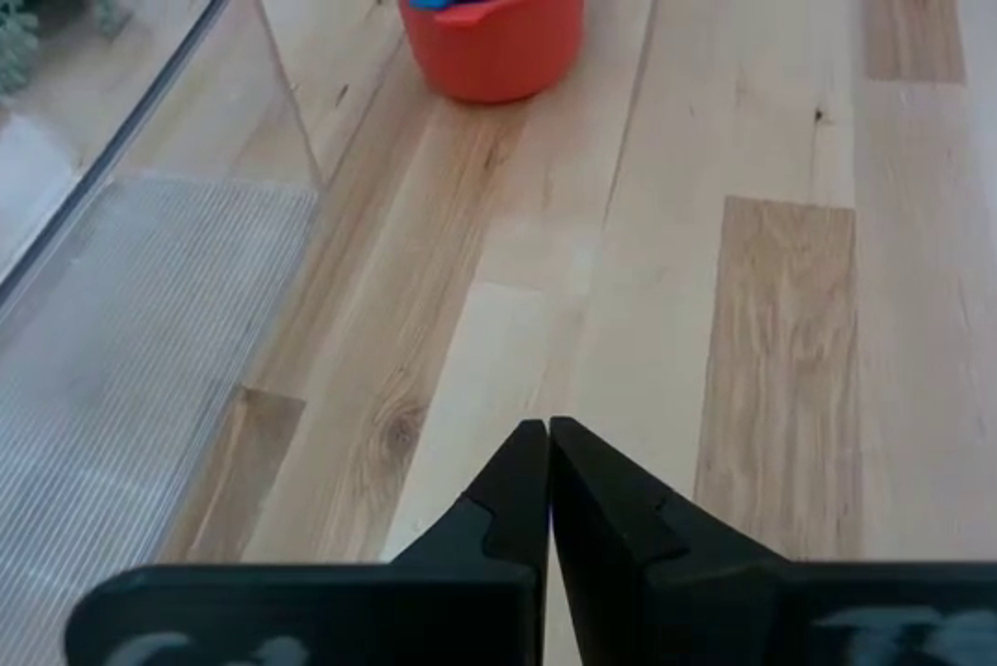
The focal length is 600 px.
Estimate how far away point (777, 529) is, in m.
0.168
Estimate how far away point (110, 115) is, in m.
0.303
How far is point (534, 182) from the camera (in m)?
0.244
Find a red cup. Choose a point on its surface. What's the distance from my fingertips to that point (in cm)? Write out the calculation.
Where the fingertips would meet: at (545, 445), depth ≈ 11.0 cm
Red cup: at (493, 47), depth ≈ 23.5 cm
Ahead = object depth − fingertip depth = 23.5 − 11.0 = 12.5 cm
Right of the fingertips ≈ -0.8 cm
Down from the fingertips ≈ -13.4 cm
Distance = √(ahead² + right² + down²) = √(12.5² + (-0.8)² + (-13.4)²) = 18.3 cm
